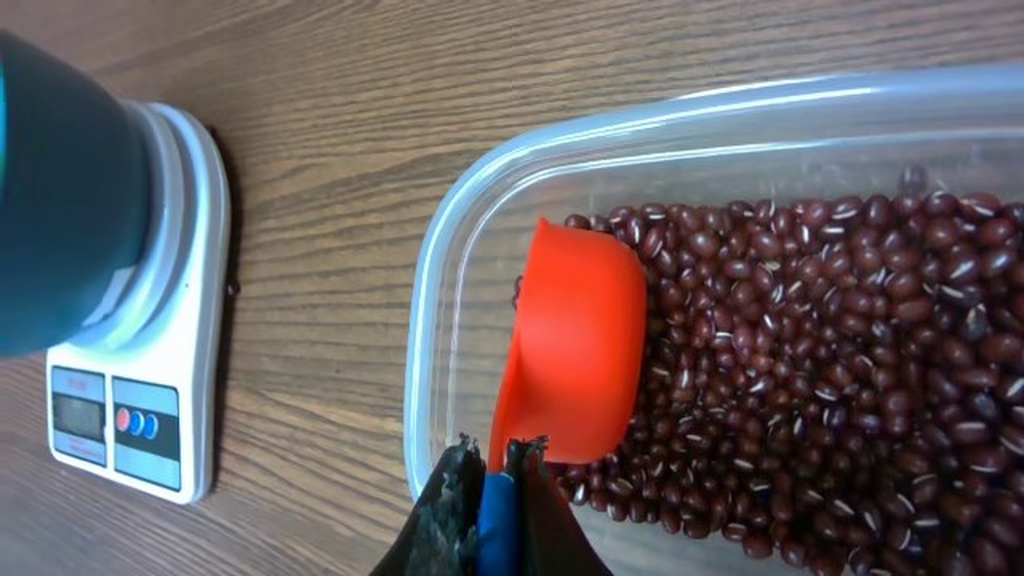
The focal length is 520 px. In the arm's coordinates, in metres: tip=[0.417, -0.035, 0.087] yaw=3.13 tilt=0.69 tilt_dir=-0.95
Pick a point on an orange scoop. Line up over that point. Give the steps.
Orange scoop: pixel (578, 335)
Going straight down, the gripper lands at: (563, 448)
Offset right in the image ≈ 0.007 m
Offset up in the image ≈ 0.026 m
Image right, in the arm's axes = (cos(yaw), sin(yaw)) = (cos(3.13), sin(3.13)) = (-1.000, 0.012)
Image up, in the arm's axes = (-sin(yaw), cos(yaw)) = (-0.012, -1.000)
Move = offset right × image right + offset up × image up = 0.007 × (-1.000, 0.012) + 0.026 × (-0.012, -1.000) = (-0.007, -0.026) m
New position = tip + move = (0.417, -0.035) + (-0.007, -0.026) = (0.410, -0.061) m
Length of the move = √((-0.007)² + (-0.026)²) = 0.027 m
Lined up before the move (within 0.02 m)? 0.027 ≥ 0.02, so no
